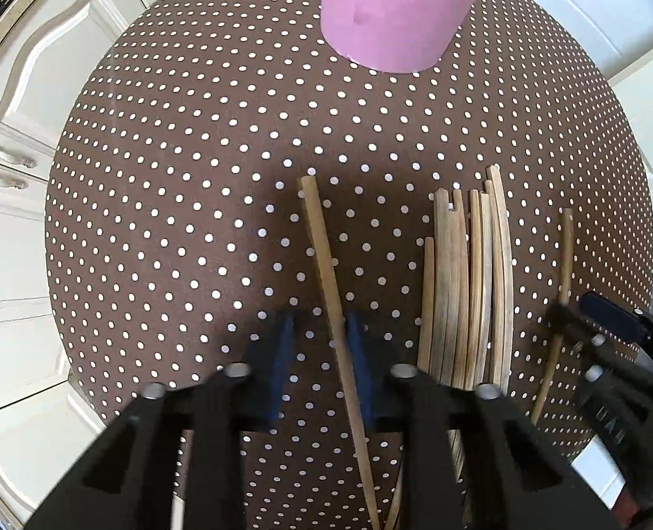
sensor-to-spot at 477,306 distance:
11.8 cm.
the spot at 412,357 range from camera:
12.2 cm.
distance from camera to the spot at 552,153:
12.5 cm.
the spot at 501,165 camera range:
12.4 cm.
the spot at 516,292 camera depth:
12.4 cm.
